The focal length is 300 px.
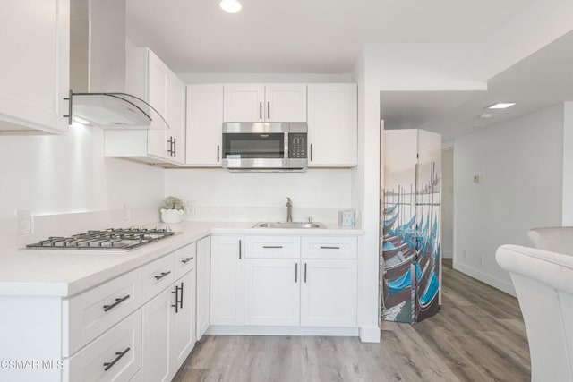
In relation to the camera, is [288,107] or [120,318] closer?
[120,318]

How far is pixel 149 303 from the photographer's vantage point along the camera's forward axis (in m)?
1.46

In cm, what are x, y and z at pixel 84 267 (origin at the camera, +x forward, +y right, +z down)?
(107, -72, 27)

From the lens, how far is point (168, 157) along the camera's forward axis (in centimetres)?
247

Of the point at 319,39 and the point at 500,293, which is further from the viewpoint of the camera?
the point at 500,293

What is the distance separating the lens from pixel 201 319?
2293 mm

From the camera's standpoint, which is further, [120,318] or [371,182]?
[371,182]

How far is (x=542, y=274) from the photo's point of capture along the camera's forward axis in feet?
2.76

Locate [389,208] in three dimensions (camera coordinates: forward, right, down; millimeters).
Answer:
(2809, 960, 166)

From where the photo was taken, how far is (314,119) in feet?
9.09

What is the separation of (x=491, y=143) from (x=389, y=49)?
2.48 metres

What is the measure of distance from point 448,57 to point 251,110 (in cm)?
173

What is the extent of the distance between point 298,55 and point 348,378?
99.9 inches

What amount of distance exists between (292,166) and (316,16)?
3.90ft

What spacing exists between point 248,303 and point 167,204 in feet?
4.00

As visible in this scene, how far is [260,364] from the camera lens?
6.89ft

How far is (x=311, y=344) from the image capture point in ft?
7.82

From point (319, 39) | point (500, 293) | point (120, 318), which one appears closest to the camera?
point (120, 318)

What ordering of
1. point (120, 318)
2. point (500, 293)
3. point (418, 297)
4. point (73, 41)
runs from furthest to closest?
point (500, 293) > point (418, 297) > point (73, 41) > point (120, 318)

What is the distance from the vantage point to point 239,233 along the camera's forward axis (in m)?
2.48

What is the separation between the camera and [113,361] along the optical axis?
1.15 meters

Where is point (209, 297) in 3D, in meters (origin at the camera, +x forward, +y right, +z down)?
(2.47, -0.63, 0.87)

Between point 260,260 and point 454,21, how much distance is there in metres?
2.29
